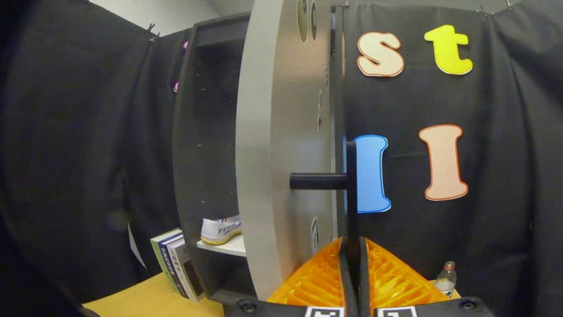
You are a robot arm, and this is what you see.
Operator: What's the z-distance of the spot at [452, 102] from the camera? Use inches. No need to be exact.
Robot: 26 inches.
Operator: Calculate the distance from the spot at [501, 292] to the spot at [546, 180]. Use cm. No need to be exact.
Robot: 57 centimeters.
